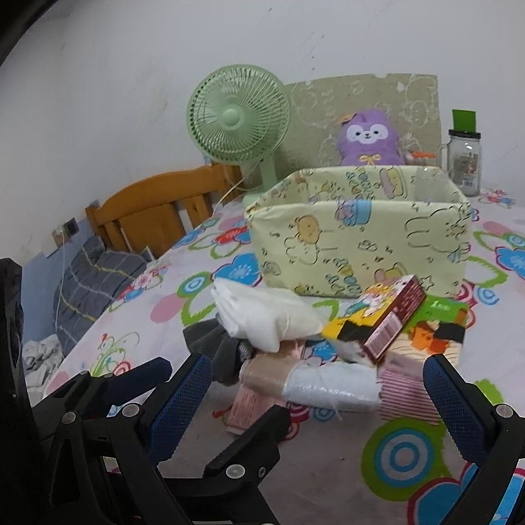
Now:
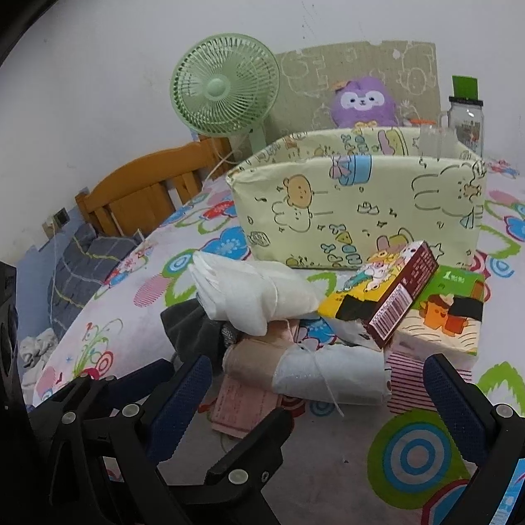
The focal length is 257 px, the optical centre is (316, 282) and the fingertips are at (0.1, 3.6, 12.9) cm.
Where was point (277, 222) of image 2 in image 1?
[288, 255]
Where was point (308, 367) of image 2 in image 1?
[313, 380]
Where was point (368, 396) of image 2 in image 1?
[363, 405]
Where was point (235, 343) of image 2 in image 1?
[250, 358]
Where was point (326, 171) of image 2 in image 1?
[332, 213]
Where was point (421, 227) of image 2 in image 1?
[413, 262]
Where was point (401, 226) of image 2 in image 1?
[396, 261]
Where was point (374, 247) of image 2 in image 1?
[372, 279]
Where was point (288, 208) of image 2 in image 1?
[298, 243]
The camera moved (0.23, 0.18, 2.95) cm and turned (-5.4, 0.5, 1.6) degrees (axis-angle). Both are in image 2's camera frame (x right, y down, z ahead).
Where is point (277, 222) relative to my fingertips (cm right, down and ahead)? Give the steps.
Match in image 1: (288, 255)
Lens distortion: small
With the camera's turn undone = (288, 255) rotated by (5.4, -0.5, -1.6) degrees = (284, 231)
Disparity in y = 231 - 222 = 9 px, too small to triangulate
Depth by eye: about 19.2 cm
Right of the camera = (x - centre x) * depth / focal length = (277 - 316) * 19.2 / 257 = -2.9 cm
Down from the camera = (y - centre y) * depth / focal length = (222 - 282) * 19.2 / 257 = -4.5 cm
From the fingertips = (right, down, depth) - fingertips = (-2.9, -4.5, 19.2) - (0.1, 3.6, 12.9) = (-3.0, -8.1, 6.3) cm
If I closed now, would that point be between the fingertips? no
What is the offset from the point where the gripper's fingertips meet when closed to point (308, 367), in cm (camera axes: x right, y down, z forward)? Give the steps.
Match in image 1: (313, 380)
Lens distortion: too large to triangulate
Depth by eye: about 13.0 cm
Right of the camera: about -0.5 cm
Down from the camera: about 4.5 cm
From the fingertips = (right, down, depth) - fingertips = (-0.5, 4.5, 13.0) - (0.1, 3.6, 12.9) = (-0.6, 0.9, 0.1) cm
If I closed now, would that point be between the fingertips? yes
